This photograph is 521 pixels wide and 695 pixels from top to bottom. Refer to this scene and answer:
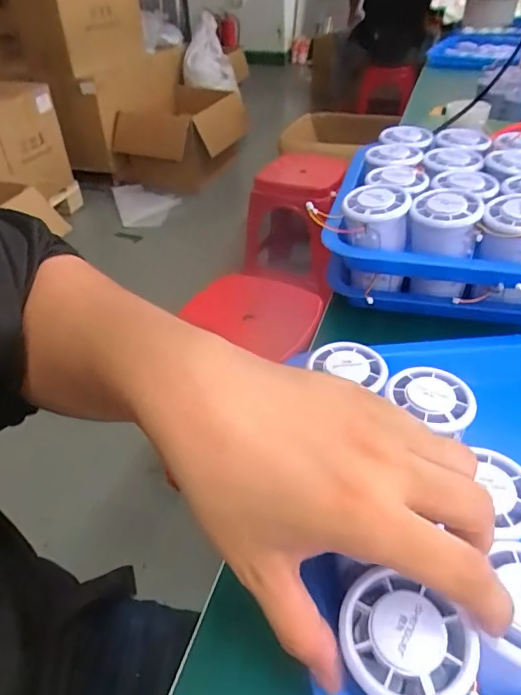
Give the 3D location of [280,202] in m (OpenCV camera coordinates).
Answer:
(0.067, -0.481, 1.624)

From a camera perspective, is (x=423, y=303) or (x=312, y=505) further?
(x=423, y=303)

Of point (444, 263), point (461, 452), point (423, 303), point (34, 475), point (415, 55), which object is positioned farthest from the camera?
point (415, 55)

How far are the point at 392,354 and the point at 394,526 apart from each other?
0.750 ft

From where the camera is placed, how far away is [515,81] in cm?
92.5

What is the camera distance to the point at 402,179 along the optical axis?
1.451 ft

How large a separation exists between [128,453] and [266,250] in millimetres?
1445

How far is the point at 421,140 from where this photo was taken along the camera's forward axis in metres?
0.518

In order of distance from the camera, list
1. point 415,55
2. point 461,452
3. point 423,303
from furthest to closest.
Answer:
point 415,55 > point 423,303 > point 461,452

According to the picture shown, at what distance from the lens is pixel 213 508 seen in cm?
19.9

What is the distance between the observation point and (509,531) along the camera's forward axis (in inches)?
9.70

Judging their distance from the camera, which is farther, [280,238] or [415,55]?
[415,55]

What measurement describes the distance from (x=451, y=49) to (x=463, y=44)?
0.126 ft

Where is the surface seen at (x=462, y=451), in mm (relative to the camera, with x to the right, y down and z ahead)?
(89, 46, 215)

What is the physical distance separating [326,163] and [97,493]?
1198 millimetres

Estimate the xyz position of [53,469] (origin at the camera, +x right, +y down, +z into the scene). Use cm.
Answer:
(-40.4, 23.9, 95.4)

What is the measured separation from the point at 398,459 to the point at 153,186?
2.792 metres

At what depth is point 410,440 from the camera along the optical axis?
21.0cm

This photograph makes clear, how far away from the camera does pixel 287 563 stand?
20.4cm

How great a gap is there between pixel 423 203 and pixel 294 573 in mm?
317

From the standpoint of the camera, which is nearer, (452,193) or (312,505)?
(312,505)

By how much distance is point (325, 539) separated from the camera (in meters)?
0.189

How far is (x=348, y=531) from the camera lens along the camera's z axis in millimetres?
185
